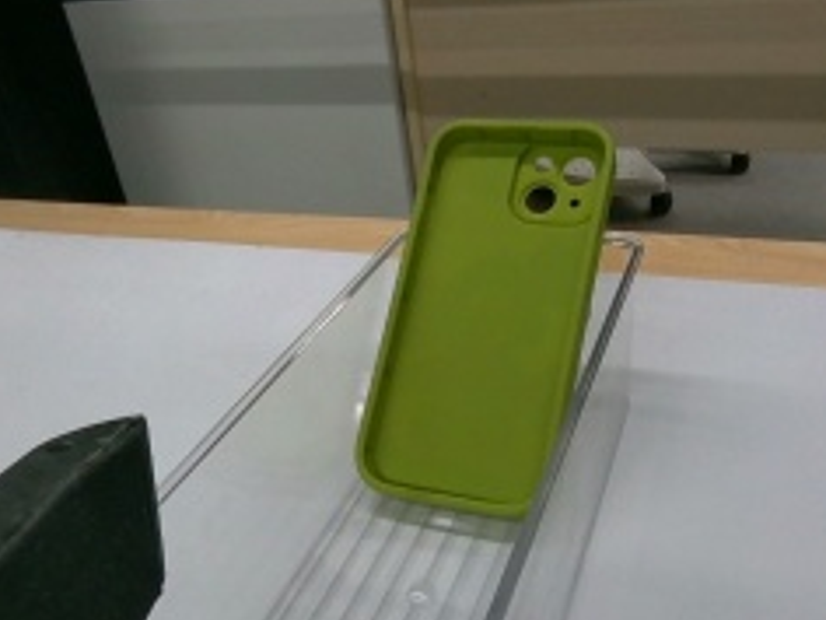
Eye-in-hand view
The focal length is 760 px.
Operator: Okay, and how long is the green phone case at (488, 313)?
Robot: 15.3 cm.
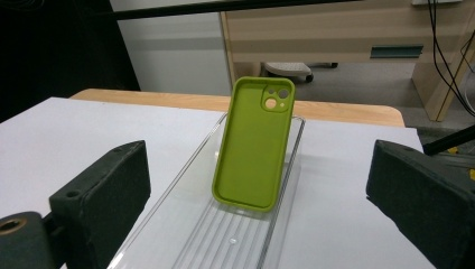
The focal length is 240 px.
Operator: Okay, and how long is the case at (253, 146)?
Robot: 15.4 cm.
